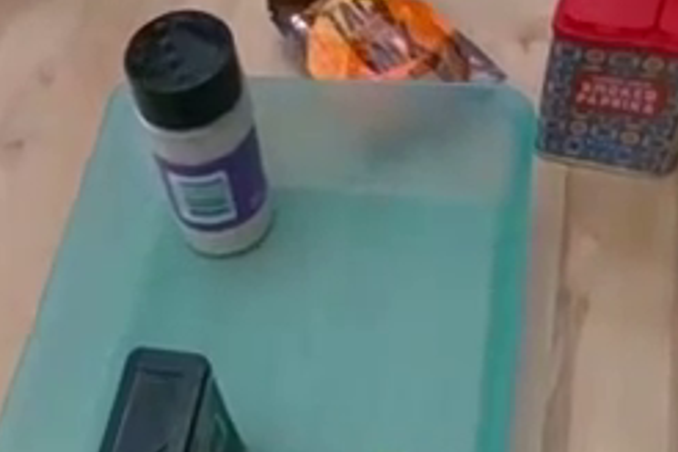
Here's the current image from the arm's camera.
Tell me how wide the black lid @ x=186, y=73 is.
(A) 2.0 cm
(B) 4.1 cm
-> (B) 4.1 cm
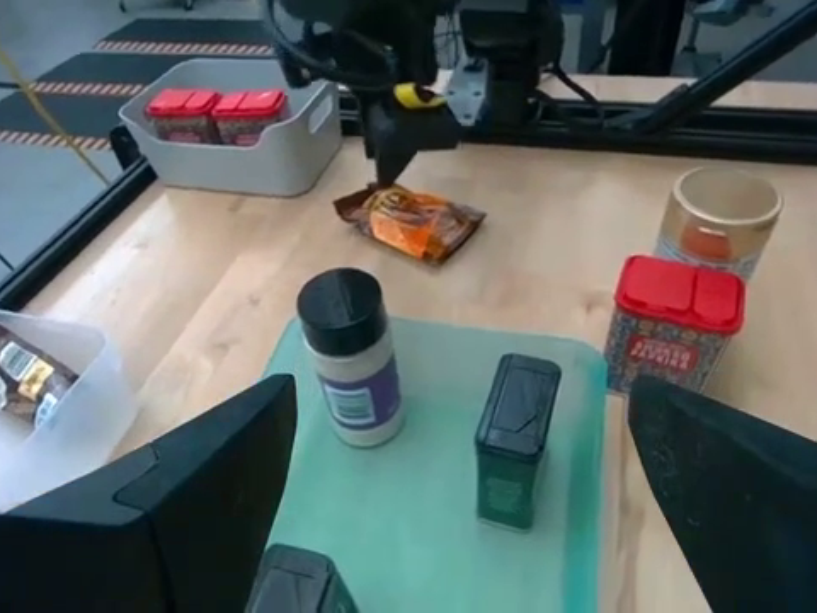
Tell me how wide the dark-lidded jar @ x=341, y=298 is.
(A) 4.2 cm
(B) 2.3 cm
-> (A) 4.2 cm
